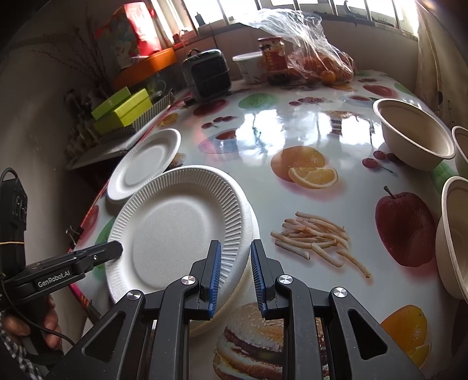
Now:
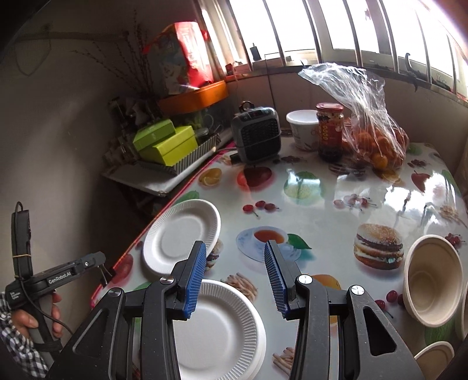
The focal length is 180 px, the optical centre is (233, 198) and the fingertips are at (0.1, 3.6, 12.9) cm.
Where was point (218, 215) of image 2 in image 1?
[178, 134]
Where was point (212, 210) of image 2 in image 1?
[173, 132]
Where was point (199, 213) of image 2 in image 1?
[160, 141]
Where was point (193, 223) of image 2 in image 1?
[155, 151]
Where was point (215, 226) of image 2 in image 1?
[175, 143]
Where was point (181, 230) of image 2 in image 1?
[144, 160]
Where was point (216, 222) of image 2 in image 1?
[176, 140]
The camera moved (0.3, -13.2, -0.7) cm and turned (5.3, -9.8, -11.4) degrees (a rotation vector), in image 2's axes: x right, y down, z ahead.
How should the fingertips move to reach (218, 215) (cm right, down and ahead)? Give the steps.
Match in image 1: (178, 134)
Lens distortion: too large to triangulate
Depth ≈ 32.3 cm
Right of the camera = (x - centre x) · depth / focal length = (218 - 233) · 32.3 / 180 = -2.7 cm
Down from the camera = (y - centre y) · depth / focal length = (215 - 198) · 32.3 / 180 = 3.1 cm
From the fingertips = (right, down, depth) - fingertips = (-2.7, 3.1, 32.3) - (0.1, 3.6, 12.9) = (-2.8, -0.5, 19.4) cm
Between the fingers? no
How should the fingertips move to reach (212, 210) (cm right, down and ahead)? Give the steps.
Match in image 1: (173, 132)
Lens distortion: too large to triangulate
Depth ≈ 33.7 cm
Right of the camera = (x - centre x) · depth / focal length = (212 - 233) · 33.7 / 180 = -3.9 cm
Down from the camera = (y - centre y) · depth / focal length = (210 - 198) · 33.7 / 180 = 2.2 cm
From the fingertips = (right, down, depth) - fingertips = (-3.9, 2.2, 33.7) - (0.1, 3.6, 12.9) = (-4.0, -1.4, 20.8) cm
Between the fingers? no
